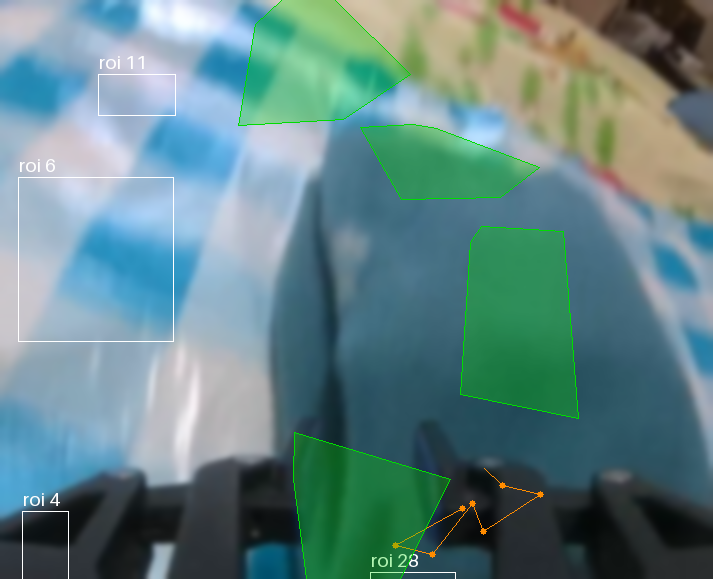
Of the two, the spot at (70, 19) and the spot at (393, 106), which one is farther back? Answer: The spot at (393, 106).
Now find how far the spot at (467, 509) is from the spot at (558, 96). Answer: 639 millimeters.
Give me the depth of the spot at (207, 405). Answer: 233 millimeters.
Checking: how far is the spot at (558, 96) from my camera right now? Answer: 635 millimeters.
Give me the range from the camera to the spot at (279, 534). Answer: 97 millimeters.
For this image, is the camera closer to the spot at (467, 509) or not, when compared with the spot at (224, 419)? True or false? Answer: True.
